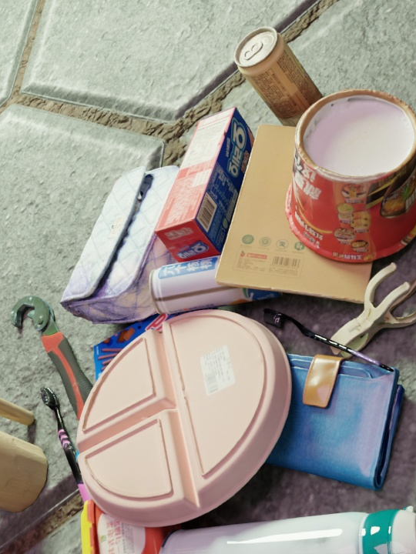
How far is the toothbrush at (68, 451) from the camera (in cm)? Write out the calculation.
Edge pixels: (45, 386), (90, 499)
Real size across the line of sight: about 13.7 cm
Apparent size = sqrt((90 - 45)^2 + (499 - 386)^2) = 122 px
Focal length: about 710 px
Distance from the camera = focal length * real size / apparent size = 710 * 13.7 / 122 = 79.7 cm
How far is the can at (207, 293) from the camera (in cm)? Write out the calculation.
Edge pixels: (159, 312), (279, 292)
Real size across the line of sight: about 12.6 cm
Apparent size = sqrt((279 - 159)^2 + (312 - 292)^2) = 122 px
Distance from the camera = focal length * real size / apparent size = 710 * 12.6 / 122 = 73.3 cm
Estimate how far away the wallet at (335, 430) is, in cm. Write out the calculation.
Edge pixels: (349, 361), (325, 478)
Real size across the line of sight: about 10.6 cm
Apparent size = sqrt((349 - 325)^2 + (478 - 361)^2) = 119 px
Distance from the camera = focal length * real size / apparent size = 710 * 10.6 / 119 = 63.2 cm
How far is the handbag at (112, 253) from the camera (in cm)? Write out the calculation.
Edge pixels: (157, 168), (103, 323)
Real size across the line of sight: about 19.5 cm
Apparent size = sqrt((157 - 103)^2 + (323 - 168)^2) = 164 px
Distance from the camera = focal length * real size / apparent size = 710 * 19.5 / 164 = 84.4 cm
